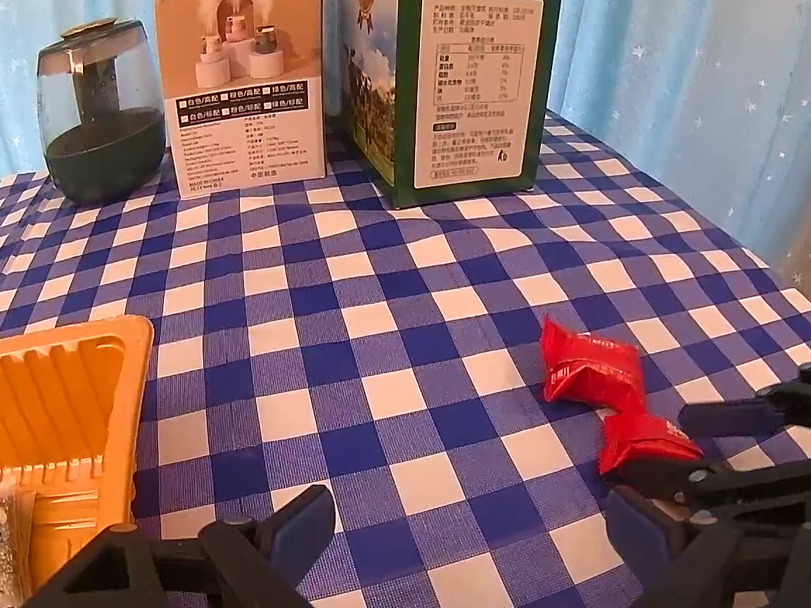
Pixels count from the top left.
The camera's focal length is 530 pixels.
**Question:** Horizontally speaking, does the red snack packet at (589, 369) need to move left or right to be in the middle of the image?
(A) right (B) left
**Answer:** (B) left

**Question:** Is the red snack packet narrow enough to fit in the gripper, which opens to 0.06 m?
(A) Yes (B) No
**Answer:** (A) Yes

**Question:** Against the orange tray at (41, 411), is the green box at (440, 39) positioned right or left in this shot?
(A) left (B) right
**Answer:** (B) right

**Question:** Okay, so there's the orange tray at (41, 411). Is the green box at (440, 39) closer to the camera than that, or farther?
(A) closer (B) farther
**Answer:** (B) farther

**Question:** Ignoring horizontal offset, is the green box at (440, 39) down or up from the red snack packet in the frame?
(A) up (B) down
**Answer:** (A) up

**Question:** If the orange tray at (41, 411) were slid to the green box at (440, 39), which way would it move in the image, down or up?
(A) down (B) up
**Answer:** (B) up

